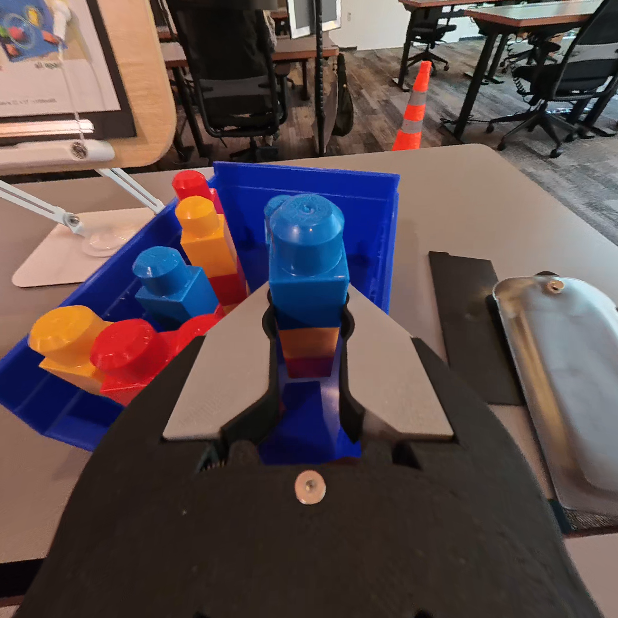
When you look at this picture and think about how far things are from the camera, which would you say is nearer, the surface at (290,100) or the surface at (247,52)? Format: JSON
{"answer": "surface at (247,52)"}
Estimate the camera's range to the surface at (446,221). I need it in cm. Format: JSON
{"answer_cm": 37.9}
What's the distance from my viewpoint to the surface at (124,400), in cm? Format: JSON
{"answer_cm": 13.4}
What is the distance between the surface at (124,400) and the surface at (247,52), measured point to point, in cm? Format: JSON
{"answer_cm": 191.4}
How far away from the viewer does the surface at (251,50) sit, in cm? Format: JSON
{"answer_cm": 138.7}
